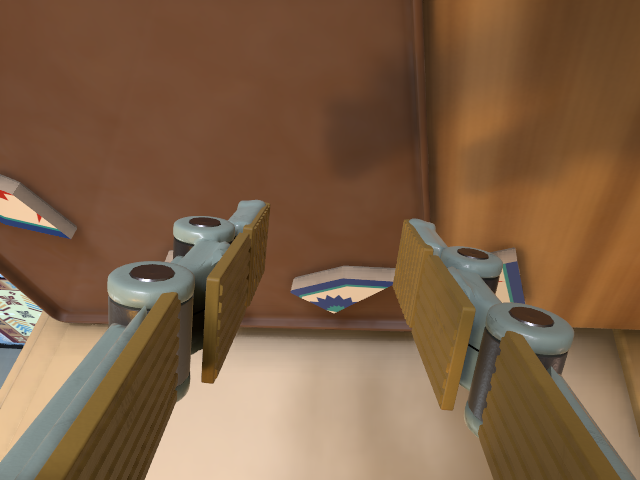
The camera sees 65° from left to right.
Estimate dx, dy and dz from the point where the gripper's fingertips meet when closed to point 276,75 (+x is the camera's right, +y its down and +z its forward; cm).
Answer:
(-2.7, -9.1, 4.7)

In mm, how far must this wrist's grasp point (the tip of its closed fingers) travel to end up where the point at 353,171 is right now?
104

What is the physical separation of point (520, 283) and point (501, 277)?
0.015 metres

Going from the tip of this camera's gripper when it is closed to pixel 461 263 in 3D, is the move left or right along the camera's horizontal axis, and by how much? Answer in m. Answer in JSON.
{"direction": "right", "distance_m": 0.042}

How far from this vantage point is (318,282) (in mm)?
368

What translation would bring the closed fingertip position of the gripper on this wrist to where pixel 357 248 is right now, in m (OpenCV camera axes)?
(0.021, -0.004, 0.148)

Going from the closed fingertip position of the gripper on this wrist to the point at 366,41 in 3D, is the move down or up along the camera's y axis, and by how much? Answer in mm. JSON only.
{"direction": "up", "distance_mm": 99}

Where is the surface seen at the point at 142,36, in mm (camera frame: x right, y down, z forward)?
(-85, -97, 239)

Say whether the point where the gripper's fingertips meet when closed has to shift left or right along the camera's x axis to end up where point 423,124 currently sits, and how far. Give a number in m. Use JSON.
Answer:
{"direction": "right", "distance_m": 0.046}

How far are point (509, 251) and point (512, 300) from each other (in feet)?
0.156

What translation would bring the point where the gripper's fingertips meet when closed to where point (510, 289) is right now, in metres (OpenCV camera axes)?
(0.127, 0.025, 0.148)

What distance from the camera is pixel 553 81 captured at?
0.234m

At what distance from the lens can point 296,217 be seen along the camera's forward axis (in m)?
0.330

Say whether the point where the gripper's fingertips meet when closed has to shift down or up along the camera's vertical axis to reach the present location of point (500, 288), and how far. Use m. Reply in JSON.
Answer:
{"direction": "down", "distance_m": 0.024}

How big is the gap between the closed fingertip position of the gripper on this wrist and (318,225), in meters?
0.135

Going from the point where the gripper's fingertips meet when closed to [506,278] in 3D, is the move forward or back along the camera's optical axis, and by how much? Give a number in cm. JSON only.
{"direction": "forward", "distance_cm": 13.9}

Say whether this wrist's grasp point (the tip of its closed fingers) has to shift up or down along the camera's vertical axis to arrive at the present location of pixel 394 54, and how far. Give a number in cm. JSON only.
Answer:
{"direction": "up", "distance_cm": 9.5}

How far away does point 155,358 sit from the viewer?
104 millimetres

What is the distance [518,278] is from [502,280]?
10mm

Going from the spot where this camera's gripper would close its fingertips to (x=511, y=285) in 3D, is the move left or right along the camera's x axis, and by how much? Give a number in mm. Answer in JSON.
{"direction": "right", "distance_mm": 126}
